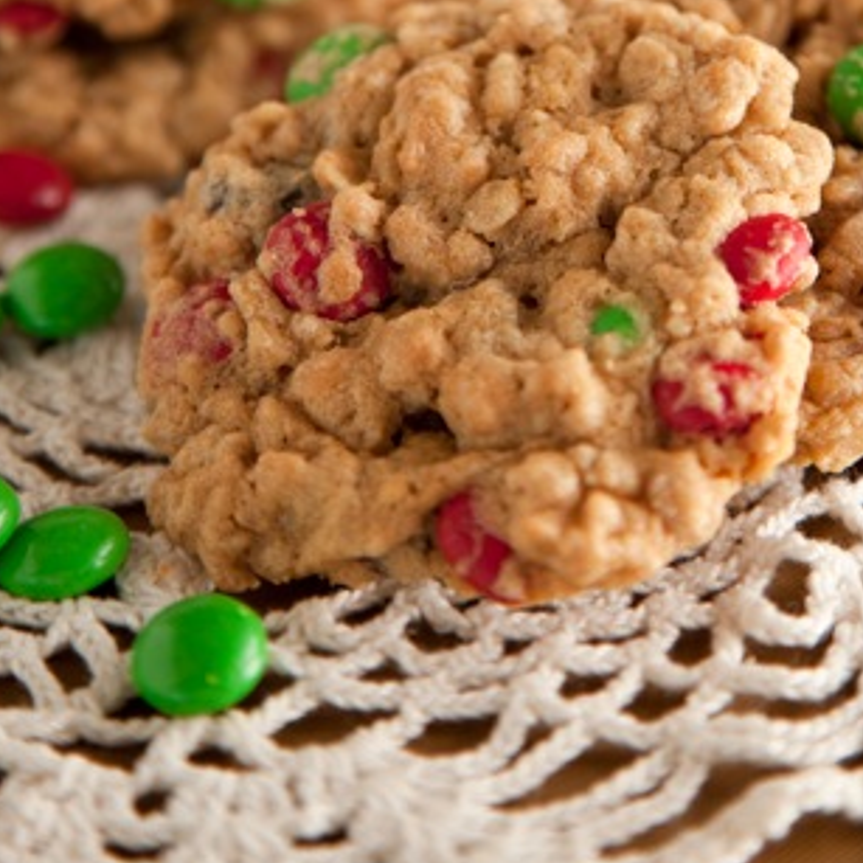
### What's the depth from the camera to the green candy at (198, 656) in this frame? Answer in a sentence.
The green candy at (198, 656) has a depth from the camera of 12.3 in.

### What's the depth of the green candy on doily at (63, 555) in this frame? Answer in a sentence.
The green candy on doily at (63, 555) has a depth from the camera of 12.8 in.

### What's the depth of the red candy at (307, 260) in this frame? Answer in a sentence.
The red candy at (307, 260) has a depth from the camera of 13.0 in.

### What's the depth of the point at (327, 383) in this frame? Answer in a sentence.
The point at (327, 383) has a depth from the camera of 12.7 in.

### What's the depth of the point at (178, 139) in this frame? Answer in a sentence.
The point at (178, 139) has a depth from the camera of 15.0 in.

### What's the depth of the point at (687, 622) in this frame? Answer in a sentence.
The point at (687, 622) has a depth from the camera of 12.7 in.

